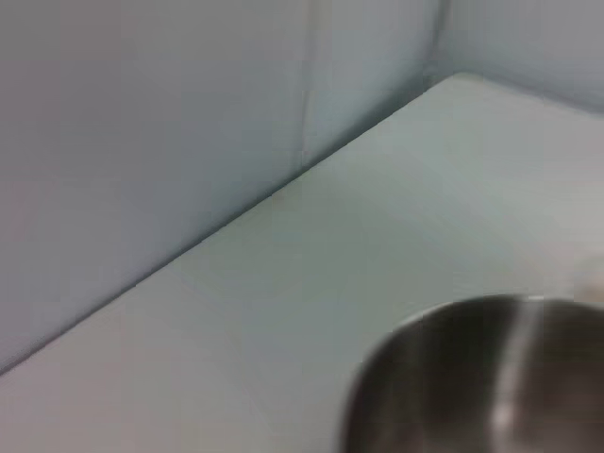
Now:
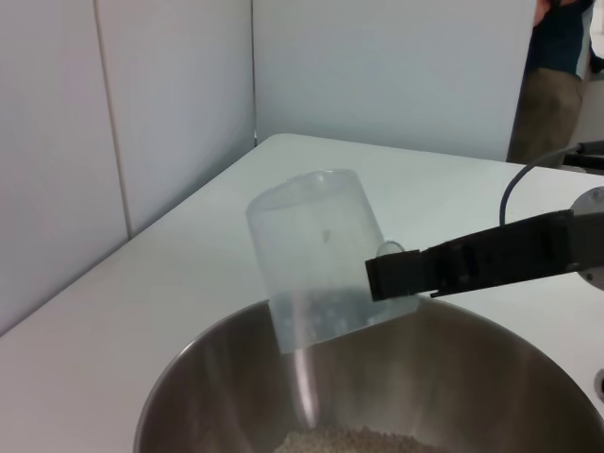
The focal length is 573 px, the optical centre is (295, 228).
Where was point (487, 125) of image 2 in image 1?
out of view
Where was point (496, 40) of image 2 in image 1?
out of view
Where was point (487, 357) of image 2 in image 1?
out of view
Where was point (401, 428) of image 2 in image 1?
out of view
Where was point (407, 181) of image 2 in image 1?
out of view
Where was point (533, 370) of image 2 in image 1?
out of view
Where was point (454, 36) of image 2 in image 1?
out of view
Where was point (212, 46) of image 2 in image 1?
out of view
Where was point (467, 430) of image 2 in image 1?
out of view
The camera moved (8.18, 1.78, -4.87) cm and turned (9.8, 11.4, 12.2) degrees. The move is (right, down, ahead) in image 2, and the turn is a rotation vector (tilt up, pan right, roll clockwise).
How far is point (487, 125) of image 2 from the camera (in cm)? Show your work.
In image 1: out of view, so can't triangulate
Depth: about 81.7 cm
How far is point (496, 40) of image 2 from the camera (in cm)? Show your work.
In image 1: out of view, so can't triangulate
Depth: about 76.2 cm
